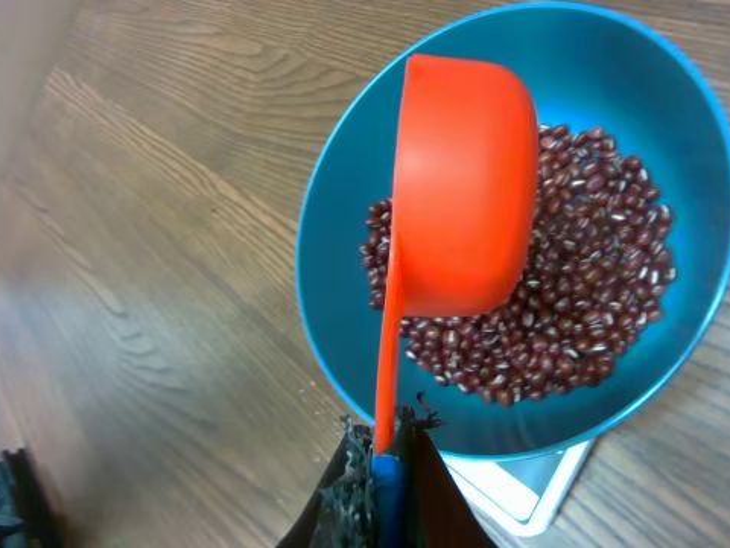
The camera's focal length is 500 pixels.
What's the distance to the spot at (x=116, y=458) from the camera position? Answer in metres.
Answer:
0.454 m
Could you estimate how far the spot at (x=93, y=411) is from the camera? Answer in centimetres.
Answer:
49.2 cm
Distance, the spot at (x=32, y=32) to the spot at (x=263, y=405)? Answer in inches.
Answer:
27.9 in
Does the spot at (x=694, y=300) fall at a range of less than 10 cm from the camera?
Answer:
no
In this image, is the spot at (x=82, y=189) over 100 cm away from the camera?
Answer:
no
